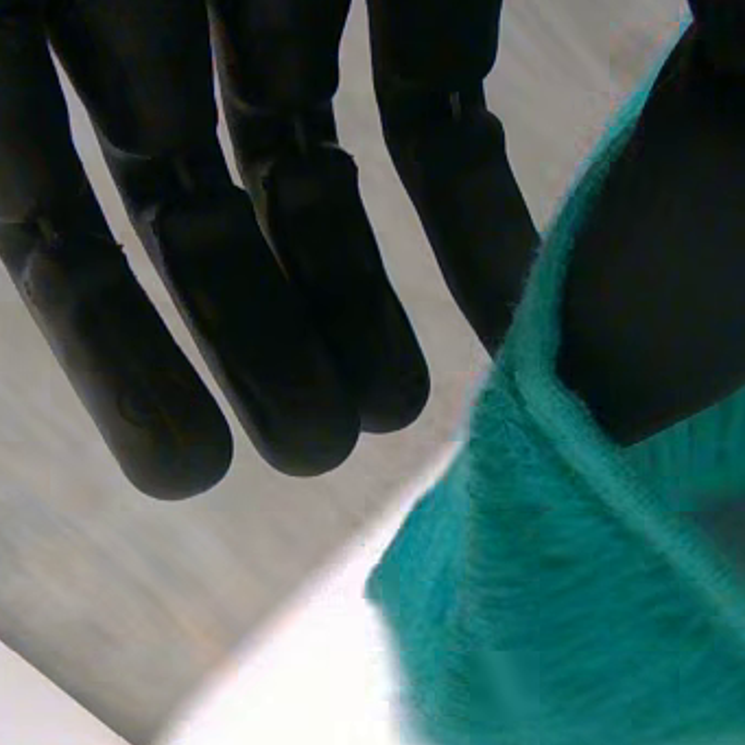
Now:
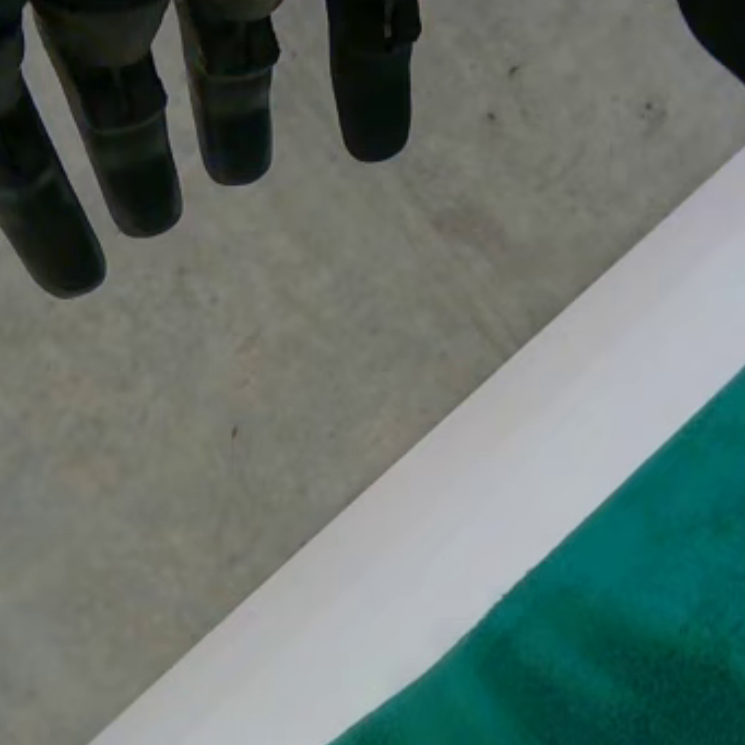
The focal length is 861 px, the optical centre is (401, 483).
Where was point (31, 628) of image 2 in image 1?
[193, 518]
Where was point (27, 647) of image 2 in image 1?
[189, 538]
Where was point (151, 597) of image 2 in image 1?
[312, 484]
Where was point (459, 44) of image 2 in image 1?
out of view
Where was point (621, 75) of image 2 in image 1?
out of view
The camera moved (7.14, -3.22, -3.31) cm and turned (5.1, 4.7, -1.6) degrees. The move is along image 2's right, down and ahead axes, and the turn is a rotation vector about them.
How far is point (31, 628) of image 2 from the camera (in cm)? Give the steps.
Match in image 1: (193, 518)
Lens distortion: small
Without the rotation = (193, 518) rotated by (-5.1, -4.7, 1.6) degrees = (113, 590)
Parallax in x = 113 - 31 = 82 px
Pixels from centre = 113 - 401 = -288 px
Depth = (focal length * move right - pixels from centre * move ahead) / parallax = (861 * 7.14 - (-288) * (-3.31)) / 82 = (6147.54 - 953.28) / 82 = 5194.26 / 82 = 63.3 cm
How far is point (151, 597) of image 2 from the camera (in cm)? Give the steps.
Match in image 1: (312, 484)
Lens distortion: small
Without the rotation = (312, 484) rotated by (-5.1, -4.7, 1.6) degrees = (238, 558)
Parallax in x = 238 - 151 = 87 px
Pixels from centre = 238 - 401 = -163 px
Depth = (focal length * move right - pixels from centre * move ahead) / parallax = (861 * 7.14 - (-163) * (-3.31)) / 87 = (6147.54 - 539.53) / 87 = 5608.01 / 87 = 64.5 cm
